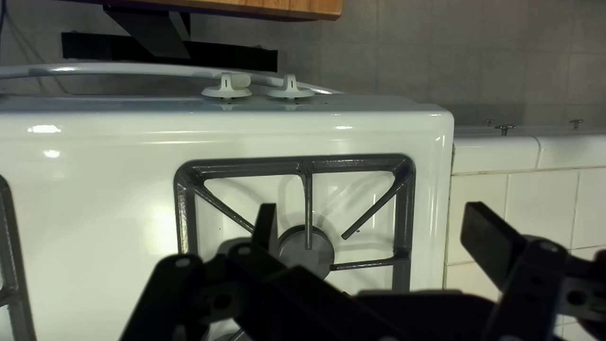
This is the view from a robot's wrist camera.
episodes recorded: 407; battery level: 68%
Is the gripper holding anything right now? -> No, its jaws are open and don't appear to hold anything.
How far off is point <323, 91> from whoever took this picture? Answer in inches. -> 17.9
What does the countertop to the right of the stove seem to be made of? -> It seems to be made of white ceramic tiles.
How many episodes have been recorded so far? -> 407 episodes have been recorded so far.
Taking 8 inches as the threshold, is the burner grate at <293, 166> beyond it from the camera? Answer yes or no. -> yes
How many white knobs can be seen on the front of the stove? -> Two knobs
How far is point <75, 296> located from the burner grate at <293, 166>? Answer in inches. -> 9.7
